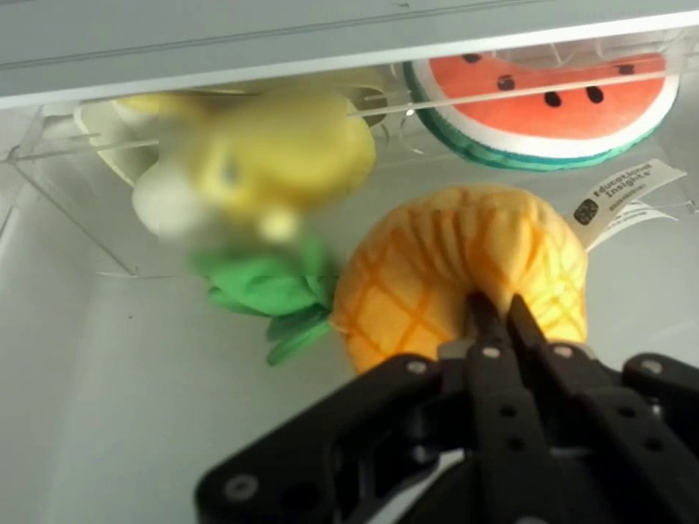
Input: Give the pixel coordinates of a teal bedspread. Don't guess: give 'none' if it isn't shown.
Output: none
Input: Can the camera see the blurry yellow toy right now? Answer yes or no.
Output: yes
Input: Locate the pineapple toy with one point. Don't guess: give 'none' if it isn't shown.
Output: (421, 279)
Input: Of the two, the spot at pixel (554, 434) and the spot at pixel (9, 32), which one is farther back?
Output: the spot at pixel (9, 32)
